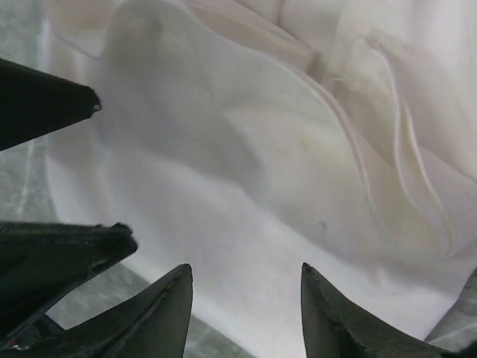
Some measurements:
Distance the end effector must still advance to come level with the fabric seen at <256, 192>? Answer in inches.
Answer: approx. 2.0 inches
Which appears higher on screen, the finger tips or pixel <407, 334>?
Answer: the finger tips
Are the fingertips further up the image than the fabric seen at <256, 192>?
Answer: no
